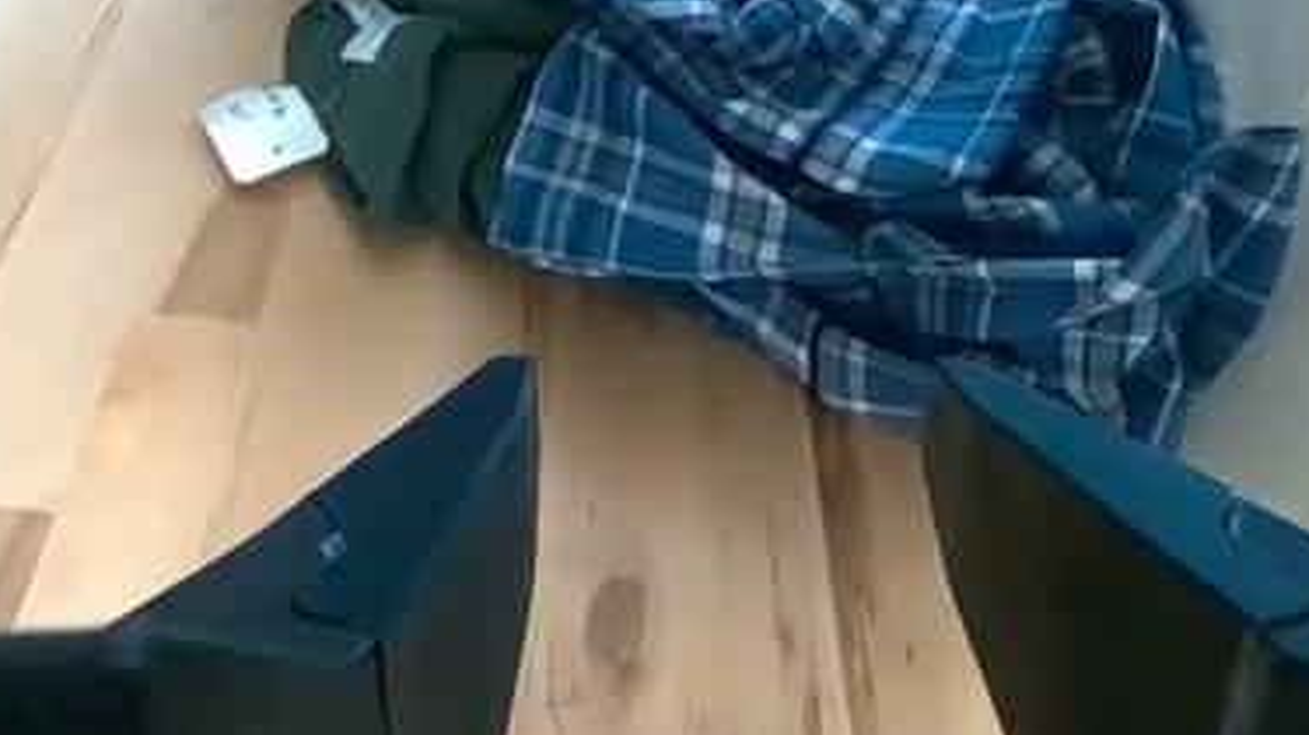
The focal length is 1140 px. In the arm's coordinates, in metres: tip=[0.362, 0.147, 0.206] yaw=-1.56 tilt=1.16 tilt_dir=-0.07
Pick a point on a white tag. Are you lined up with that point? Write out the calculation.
White tag: pixel (260, 127)
Going straight down, the gripper lands: below the image
Error right in the image ≈ -0.114 m
Error up in the image ≈ 0.258 m
Image right, in the arm's axes = (cos(yaw), sin(yaw)) = (cos(-1.56), sin(-1.56)) = (0.011, -1.000)
Image up, in the arm's axes = (-sin(yaw), cos(yaw)) = (1.000, 0.011)
Move = error right * image right + error up * image up = -0.114 * (0.011, -1.000) + 0.258 * (1.000, 0.011) = (0.257, 0.117) m
Target = tip + move = (0.362, 0.147) + (0.257, 0.117) = (0.619, 0.264) m
Length of the move = sqrt(0.257^2 + 0.117^2) = 0.282 m
Lined up (within 0.02 m)? 0.282 >= 0.02, so no
